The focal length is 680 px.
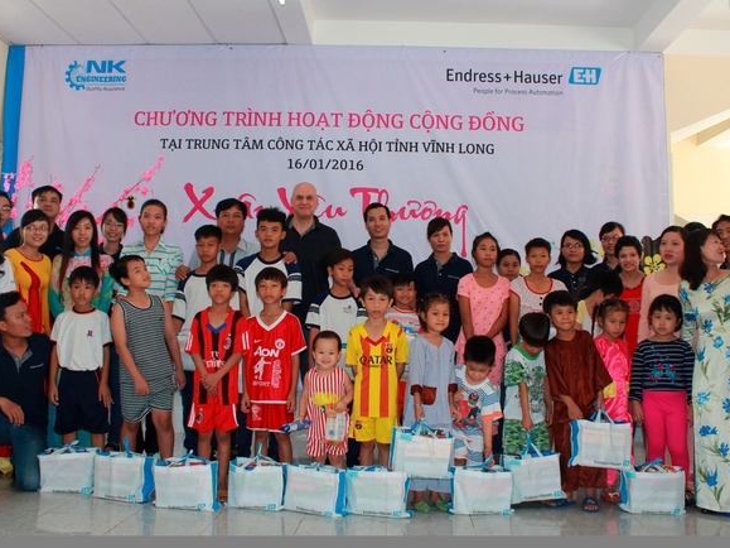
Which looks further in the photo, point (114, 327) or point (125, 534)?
point (114, 327)

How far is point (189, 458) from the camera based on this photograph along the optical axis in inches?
116

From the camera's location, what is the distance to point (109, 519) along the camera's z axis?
2749 millimetres

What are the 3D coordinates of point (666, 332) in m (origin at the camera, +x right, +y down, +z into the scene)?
(1.40, 0.27, 3.11)

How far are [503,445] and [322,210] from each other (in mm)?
2412

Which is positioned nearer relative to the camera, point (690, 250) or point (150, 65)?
point (690, 250)

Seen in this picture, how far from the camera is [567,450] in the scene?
3081 mm

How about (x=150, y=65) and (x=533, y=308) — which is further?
(x=150, y=65)

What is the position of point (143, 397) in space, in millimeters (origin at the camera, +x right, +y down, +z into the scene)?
(-1079, 599, 3316)

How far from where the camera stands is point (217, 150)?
5016mm

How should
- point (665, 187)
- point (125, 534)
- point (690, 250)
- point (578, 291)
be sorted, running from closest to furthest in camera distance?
1. point (125, 534)
2. point (690, 250)
3. point (578, 291)
4. point (665, 187)

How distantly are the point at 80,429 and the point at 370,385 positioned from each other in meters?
1.54

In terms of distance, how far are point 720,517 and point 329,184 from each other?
3.23 metres

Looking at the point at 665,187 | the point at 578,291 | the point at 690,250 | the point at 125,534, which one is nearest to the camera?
the point at 125,534

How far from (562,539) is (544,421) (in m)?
0.90

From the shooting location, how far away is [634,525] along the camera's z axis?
272 centimetres

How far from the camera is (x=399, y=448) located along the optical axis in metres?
2.82

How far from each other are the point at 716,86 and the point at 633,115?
0.86 meters

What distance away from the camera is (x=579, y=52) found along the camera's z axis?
16.5ft

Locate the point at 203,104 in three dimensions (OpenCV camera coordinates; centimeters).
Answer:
(-120, -126, 507)

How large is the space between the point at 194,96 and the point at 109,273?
1923 millimetres

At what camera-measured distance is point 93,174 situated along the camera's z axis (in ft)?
16.6

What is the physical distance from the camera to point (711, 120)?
5311 mm
